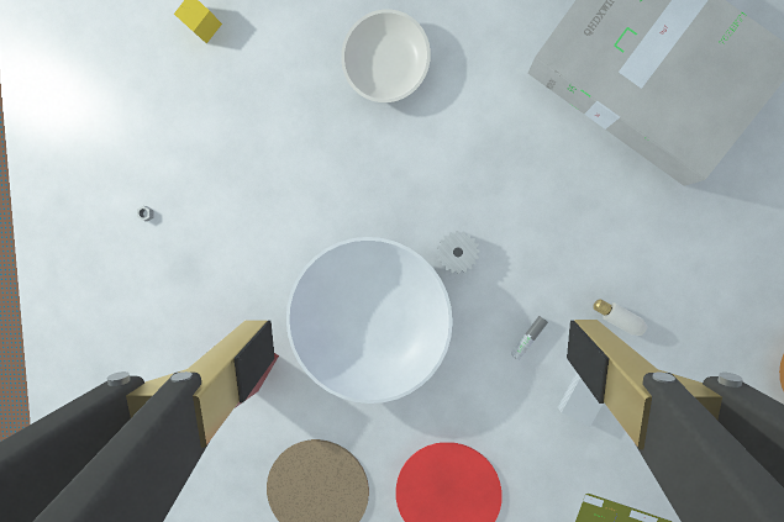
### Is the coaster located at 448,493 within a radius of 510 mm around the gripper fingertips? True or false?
True

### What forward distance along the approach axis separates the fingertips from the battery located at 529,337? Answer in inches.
10.1 in

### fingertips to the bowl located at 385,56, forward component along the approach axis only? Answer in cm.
32.4 cm

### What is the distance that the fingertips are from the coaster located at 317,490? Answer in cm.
36.7 cm

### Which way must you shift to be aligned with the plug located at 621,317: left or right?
Right

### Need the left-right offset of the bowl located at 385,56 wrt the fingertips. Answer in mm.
31 mm left

